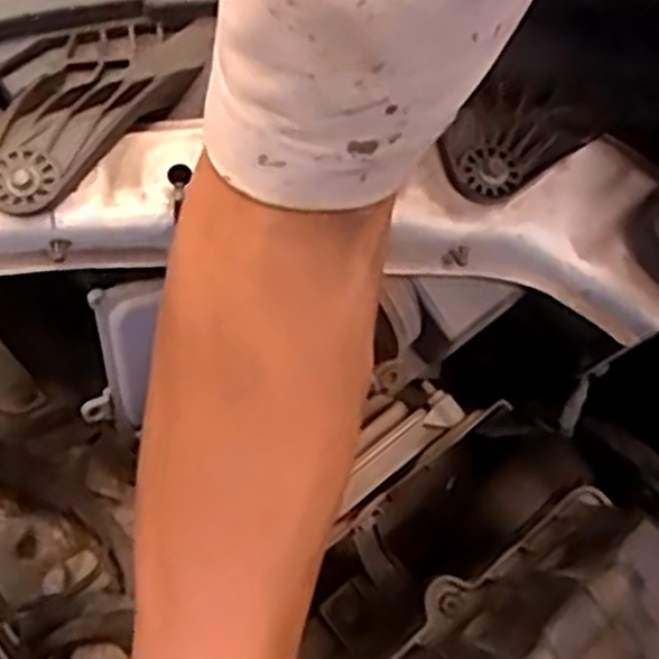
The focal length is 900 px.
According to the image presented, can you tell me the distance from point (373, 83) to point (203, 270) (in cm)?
8.0

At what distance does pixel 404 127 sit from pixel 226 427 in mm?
108

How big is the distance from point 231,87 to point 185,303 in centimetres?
7.0

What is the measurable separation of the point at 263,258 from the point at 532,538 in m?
0.30

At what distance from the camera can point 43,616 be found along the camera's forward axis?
53.9 cm

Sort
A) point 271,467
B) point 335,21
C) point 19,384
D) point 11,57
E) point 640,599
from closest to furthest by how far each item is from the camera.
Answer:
point 335,21
point 271,467
point 11,57
point 640,599
point 19,384

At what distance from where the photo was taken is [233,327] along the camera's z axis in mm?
276

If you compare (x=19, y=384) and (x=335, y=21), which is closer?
(x=335, y=21)

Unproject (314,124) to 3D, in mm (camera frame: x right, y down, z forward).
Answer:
(-4, -56, 243)

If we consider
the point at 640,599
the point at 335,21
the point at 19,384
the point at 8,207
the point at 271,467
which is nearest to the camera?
the point at 335,21

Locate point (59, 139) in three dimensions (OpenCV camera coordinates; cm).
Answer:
(-10.8, -7.6, 35.0)

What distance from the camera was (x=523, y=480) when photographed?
69.3cm

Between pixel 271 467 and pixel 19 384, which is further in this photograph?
pixel 19 384

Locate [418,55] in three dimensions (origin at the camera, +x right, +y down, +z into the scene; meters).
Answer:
(0.023, -0.072, 0.231)

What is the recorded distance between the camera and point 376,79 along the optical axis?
0.23m

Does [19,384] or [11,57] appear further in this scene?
[19,384]

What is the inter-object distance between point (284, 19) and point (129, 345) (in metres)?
0.20

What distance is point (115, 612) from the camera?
564mm

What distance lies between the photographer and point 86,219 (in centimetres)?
34.6

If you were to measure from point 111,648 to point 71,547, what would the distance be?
0.07 m

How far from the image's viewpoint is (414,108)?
0.802 ft

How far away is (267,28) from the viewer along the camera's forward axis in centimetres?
22.9

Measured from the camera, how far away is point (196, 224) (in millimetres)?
275
